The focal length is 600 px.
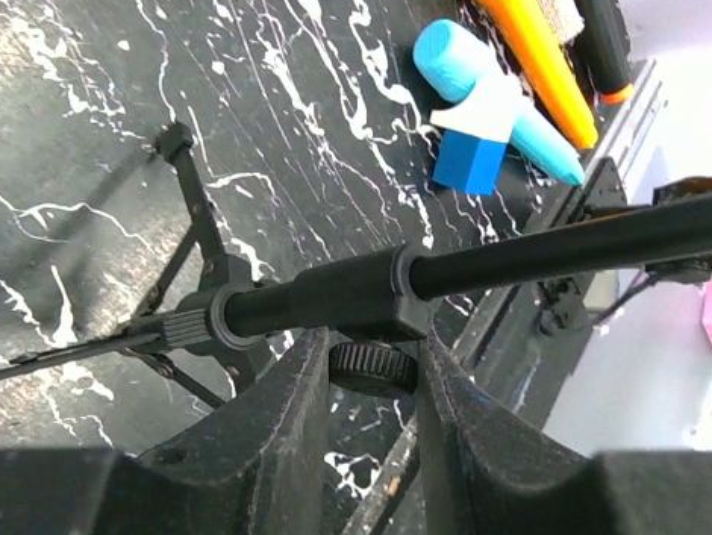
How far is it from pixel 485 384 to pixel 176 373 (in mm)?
274

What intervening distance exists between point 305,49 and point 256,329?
0.753 feet

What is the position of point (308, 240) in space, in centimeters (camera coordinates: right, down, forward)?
(-2.8, -1.6, 35.2)

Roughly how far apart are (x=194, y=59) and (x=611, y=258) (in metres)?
0.252

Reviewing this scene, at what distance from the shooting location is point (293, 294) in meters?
0.158

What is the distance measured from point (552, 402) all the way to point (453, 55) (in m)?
0.336

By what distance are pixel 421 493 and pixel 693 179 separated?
0.349 meters

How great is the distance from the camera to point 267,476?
66 millimetres

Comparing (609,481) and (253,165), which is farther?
(253,165)

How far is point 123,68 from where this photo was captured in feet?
0.910

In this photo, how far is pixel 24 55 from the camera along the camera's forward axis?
24.9cm

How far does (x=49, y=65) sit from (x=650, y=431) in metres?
0.751

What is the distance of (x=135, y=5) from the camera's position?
28.1 cm

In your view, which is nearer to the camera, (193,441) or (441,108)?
(193,441)

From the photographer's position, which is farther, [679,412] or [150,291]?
[679,412]

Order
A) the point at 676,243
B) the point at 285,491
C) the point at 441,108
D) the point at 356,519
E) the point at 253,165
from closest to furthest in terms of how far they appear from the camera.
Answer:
the point at 285,491 < the point at 676,243 < the point at 253,165 < the point at 356,519 < the point at 441,108

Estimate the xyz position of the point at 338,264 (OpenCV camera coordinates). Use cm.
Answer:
(-0.4, -0.1, 15.1)

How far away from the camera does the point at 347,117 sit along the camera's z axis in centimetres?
37.4

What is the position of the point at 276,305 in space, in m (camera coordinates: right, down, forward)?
(-0.022, 0.011, 0.165)

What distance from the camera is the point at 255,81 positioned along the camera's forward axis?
32.6 centimetres

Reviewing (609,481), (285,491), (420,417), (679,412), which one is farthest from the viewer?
(679,412)

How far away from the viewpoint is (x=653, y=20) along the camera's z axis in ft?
2.240

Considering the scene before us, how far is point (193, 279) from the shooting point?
0.986 feet
